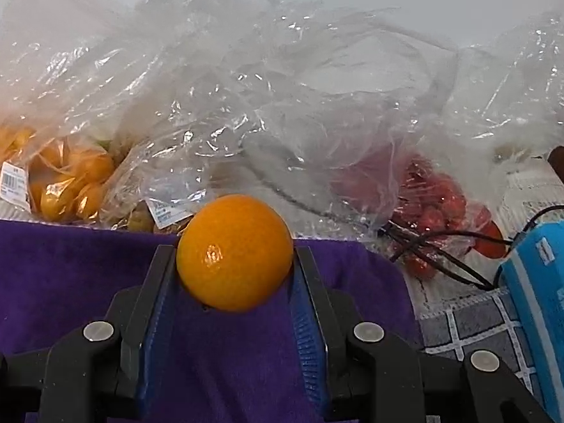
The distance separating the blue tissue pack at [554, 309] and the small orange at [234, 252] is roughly 236 millimeters.
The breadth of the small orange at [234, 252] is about 32 millimeters.
